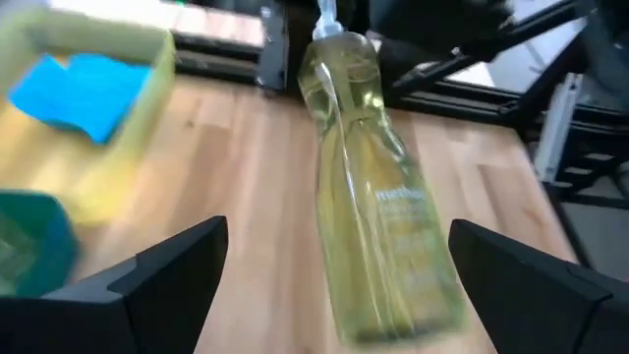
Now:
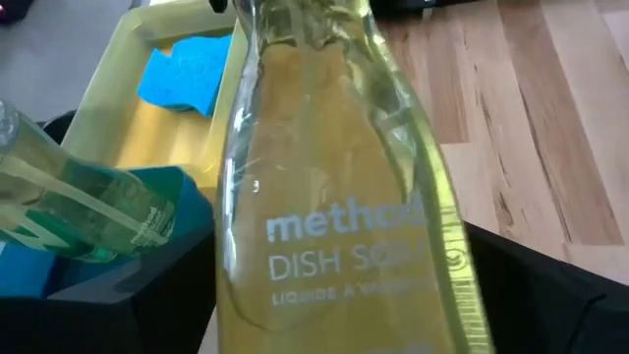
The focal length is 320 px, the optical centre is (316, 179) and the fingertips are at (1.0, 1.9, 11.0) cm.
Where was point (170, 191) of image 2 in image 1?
[30, 222]
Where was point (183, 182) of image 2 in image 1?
[54, 215]
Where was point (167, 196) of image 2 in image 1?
[26, 228]
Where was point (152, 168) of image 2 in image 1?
[12, 192]
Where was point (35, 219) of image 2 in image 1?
out of view
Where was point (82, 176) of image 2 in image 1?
out of view
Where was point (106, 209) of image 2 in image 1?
out of view
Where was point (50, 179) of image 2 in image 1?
out of view
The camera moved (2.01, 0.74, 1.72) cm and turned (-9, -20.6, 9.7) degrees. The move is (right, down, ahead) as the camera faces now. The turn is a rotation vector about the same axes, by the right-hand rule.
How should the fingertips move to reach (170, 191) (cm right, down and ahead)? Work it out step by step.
In image 1: (30, 222)
Lens distortion: small
Without the rotation = (30, 222) rotated by (9, 20.6, -9.7) degrees = (199, 197)
Shift in x = 199 - 170 = 29 px
Pixels from centre = 199 - 316 = -117 px
Depth = (focal length · move right - pixels from centre · move ahead) / shift = (320 · 2.01 - (-117) · 1.72) / 29 = (643.2 - (-201.24)) / 29 = 844.44 / 29 = 29.1 cm
Right of the camera ≈ -13.4 cm
Down from the camera ≈ 1.0 cm
From the fingertips = (right, down, depth) - fingertips = (-13.4, 1.0, 29.1) - (1.0, 1.9, 11.0) = (-14.4, -0.9, 18.1) cm
Would closing now pinch that exact spot? no
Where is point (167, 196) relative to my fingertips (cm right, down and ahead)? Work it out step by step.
In image 1: (26, 228)
Lens distortion: small
Without the rotation = (26, 228) rotated by (9, 20.6, -9.7) degrees = (197, 202)
Shift in x = 197 - 167 = 30 px
Pixels from centre = 197 - 316 = -119 px
Depth = (focal length · move right - pixels from centre · move ahead) / shift = (320 · 2.01 - (-119) · 1.72) / 30 = (643.2 - (-204.68)) / 30 = 847.88 / 30 = 28.3 cm
Right of the camera ≈ -13.3 cm
Down from the camera ≈ 1.4 cm
From the fingertips = (right, down, depth) - fingertips = (-13.3, 1.4, 28.3) - (1.0, 1.9, 11.0) = (-14.3, -0.5, 17.3) cm
Would closing now pinch that exact spot? no
